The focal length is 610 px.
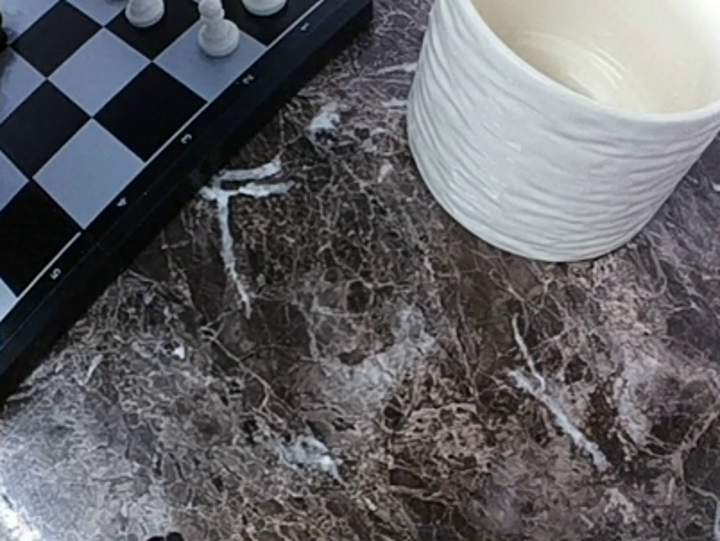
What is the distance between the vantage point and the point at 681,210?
0.218 m

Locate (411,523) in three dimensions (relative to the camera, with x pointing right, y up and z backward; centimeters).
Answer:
(1.7, -7.9, -18.2)

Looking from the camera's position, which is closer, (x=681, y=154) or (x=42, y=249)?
(x=681, y=154)

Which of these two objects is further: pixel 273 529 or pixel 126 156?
pixel 126 156

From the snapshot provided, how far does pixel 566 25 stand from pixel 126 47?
16.5 cm

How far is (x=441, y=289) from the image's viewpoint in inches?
8.13

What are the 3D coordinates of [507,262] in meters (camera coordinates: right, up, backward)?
(0.051, 0.003, -0.210)

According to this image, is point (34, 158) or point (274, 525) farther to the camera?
point (34, 158)

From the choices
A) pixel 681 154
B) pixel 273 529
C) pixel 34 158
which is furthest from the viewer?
pixel 34 158

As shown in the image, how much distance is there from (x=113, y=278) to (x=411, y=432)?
11.3cm

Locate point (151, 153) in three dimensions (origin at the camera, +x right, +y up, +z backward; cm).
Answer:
(-7.2, 4.1, -20.3)

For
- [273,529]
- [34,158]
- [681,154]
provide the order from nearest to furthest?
1. [681,154]
2. [273,529]
3. [34,158]

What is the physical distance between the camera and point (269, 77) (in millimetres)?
213

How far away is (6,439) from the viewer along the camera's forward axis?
185 mm

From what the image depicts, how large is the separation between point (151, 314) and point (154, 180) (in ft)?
0.151

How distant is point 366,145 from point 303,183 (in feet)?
0.090

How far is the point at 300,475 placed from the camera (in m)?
0.186

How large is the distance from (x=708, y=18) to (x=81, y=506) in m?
0.251

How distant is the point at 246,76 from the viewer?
8.38 inches

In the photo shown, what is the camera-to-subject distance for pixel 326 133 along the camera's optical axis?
0.736ft

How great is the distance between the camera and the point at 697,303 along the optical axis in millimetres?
206

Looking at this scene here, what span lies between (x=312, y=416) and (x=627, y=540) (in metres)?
0.115

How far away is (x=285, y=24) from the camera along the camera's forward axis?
221mm
